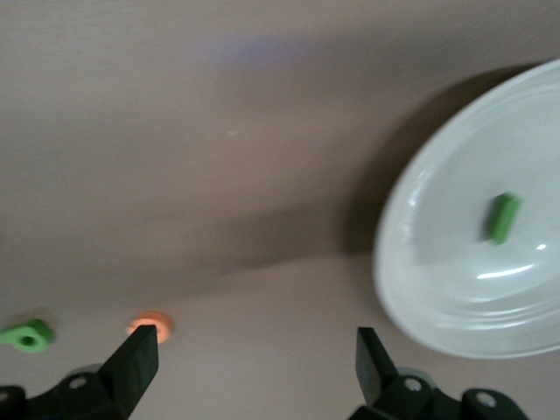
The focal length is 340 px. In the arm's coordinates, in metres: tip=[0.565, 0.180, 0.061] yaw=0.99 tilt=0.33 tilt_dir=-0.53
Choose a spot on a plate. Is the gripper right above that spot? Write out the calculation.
Plate: pixel (471, 297)
Where the gripper would land: (262, 260)
Gap right in the picture ≈ 0.145 m
Gap up in the picture ≈ -0.033 m
Picture right, in the arm's axes = (cos(yaw), sin(yaw)) = (cos(0.99), sin(0.99)) = (0.549, 0.836)
Picture up, in the arm's axes = (-sin(yaw), cos(yaw)) = (-0.836, 0.549)
Move = gap right * picture right + gap up * picture up = 0.145 * (0.549, 0.836) + (-0.033) * (-0.836, 0.549) = (0.107, 0.103) m
Goal = tip + move = (0.565, 0.180) + (0.107, 0.103) = (0.672, 0.283) m
Length of the move = sqrt(0.107^2 + 0.103^2) = 0.149 m
Lined up (within 0.02 m)? 0.149 >= 0.02, so no
